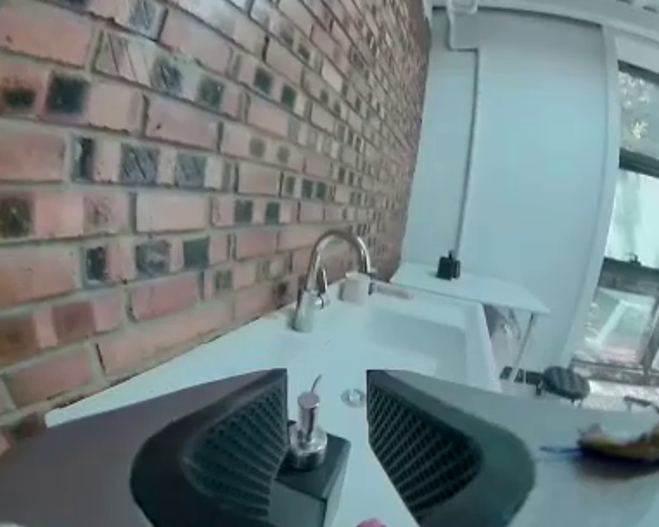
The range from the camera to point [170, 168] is 31.3 centimetres.
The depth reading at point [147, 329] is 33.7 centimetres.
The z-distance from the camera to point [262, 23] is 34.1 centimetres.
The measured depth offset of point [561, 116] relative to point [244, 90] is 76.0 centimetres.
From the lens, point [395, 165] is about 124.2 centimetres away.
